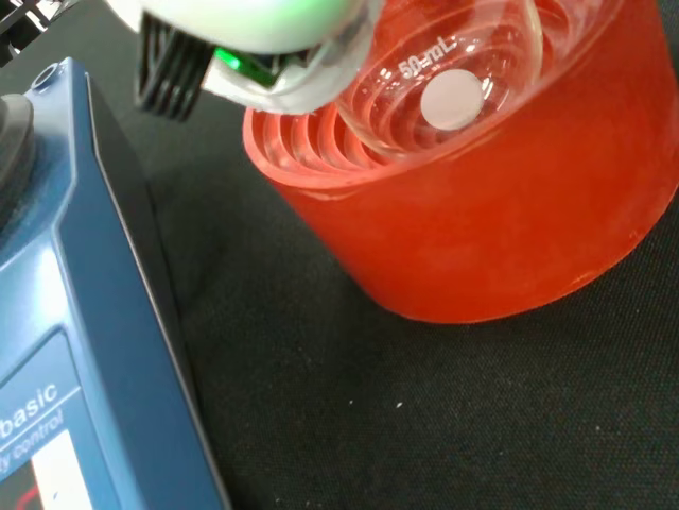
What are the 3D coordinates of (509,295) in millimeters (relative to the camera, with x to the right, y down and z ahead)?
(36, 9, 139)

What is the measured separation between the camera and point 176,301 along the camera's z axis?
0.22m

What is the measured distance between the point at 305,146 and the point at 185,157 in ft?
0.46

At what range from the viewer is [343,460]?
0.471 ft

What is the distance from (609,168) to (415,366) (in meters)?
0.06

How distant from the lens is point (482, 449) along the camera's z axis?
0.13 m

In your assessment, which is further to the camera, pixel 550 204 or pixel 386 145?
pixel 386 145

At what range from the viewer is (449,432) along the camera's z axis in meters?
0.13

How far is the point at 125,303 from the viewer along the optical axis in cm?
14.5

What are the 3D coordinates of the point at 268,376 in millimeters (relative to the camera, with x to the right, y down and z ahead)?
(-19, 32, 172)

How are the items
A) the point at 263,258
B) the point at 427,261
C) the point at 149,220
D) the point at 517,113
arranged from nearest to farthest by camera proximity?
the point at 517,113
the point at 427,261
the point at 263,258
the point at 149,220

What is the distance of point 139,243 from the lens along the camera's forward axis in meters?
0.19

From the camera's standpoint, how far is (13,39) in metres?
2.45

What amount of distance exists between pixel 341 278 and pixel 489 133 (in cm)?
8.0

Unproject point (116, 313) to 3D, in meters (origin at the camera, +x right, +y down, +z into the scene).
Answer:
(-0.048, 0.012, 0.137)

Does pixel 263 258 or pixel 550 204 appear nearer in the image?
pixel 550 204

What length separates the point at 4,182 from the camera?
176 mm

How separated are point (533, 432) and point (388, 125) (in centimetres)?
7.2

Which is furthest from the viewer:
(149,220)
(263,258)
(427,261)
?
(149,220)

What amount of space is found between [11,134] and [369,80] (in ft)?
0.35

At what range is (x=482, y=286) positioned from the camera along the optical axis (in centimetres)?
13.8

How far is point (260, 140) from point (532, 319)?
0.08 meters

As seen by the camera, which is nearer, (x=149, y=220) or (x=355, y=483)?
(x=355, y=483)
